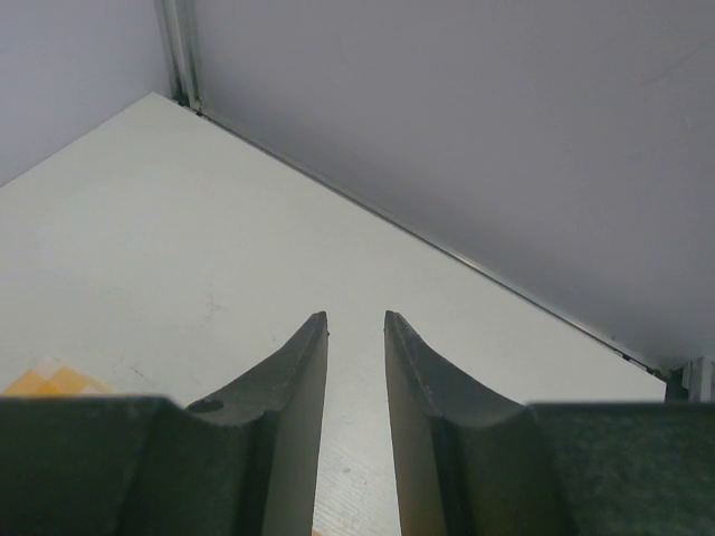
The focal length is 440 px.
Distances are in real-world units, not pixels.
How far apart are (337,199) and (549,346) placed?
286mm

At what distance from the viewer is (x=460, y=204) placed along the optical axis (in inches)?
19.97

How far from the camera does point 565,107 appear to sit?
377 mm

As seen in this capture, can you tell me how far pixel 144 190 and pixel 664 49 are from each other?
0.485 m

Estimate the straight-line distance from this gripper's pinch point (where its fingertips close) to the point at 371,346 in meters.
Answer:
0.279

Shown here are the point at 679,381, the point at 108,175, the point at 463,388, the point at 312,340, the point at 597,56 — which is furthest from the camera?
the point at 679,381

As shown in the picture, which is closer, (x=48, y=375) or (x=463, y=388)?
(x=463, y=388)

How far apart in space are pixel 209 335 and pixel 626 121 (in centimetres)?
40.7

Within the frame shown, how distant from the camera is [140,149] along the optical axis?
1.628 feet

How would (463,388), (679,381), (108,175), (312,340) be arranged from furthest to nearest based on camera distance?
1. (679,381)
2. (108,175)
3. (312,340)
4. (463,388)

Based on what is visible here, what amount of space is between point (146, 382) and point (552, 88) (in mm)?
427

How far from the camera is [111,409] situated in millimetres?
33

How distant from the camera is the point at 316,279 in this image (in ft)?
1.481

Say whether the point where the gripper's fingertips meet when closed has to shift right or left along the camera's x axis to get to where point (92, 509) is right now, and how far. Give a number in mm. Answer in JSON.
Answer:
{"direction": "left", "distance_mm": 16}

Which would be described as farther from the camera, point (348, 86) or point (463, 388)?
point (348, 86)

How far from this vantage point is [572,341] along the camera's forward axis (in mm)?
473

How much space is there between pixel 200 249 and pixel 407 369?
1.281 ft

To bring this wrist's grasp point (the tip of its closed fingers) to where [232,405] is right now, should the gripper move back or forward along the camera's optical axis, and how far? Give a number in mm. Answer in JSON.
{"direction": "back", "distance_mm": 76}

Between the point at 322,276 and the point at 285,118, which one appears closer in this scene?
the point at 322,276

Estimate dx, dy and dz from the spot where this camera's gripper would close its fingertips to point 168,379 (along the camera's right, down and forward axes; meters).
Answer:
(-0.162, 0.073, 0.222)

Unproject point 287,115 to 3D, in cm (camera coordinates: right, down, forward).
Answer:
(-8.8, -19.7, 54.0)

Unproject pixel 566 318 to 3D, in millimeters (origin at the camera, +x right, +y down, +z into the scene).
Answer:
(258, 56, 538)

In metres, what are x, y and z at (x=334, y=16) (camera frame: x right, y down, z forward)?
(-0.023, -0.250, 0.420)

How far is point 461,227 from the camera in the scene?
528 mm

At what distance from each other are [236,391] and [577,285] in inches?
19.96

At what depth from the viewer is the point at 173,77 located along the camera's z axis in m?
0.559

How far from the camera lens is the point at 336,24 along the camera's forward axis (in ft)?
1.395
